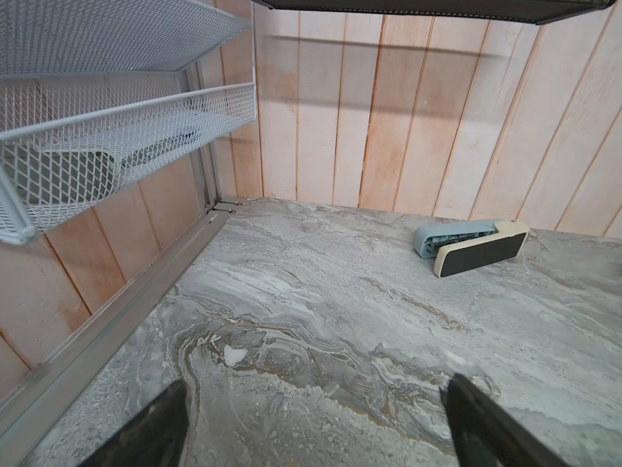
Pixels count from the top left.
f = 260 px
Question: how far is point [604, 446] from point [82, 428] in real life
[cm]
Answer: 37.8

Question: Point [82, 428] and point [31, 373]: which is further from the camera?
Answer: point [31, 373]

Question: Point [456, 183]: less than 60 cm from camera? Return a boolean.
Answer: True

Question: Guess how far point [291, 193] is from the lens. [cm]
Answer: 49.5

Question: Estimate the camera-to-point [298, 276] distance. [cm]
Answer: 32.1

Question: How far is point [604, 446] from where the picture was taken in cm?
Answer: 18.1

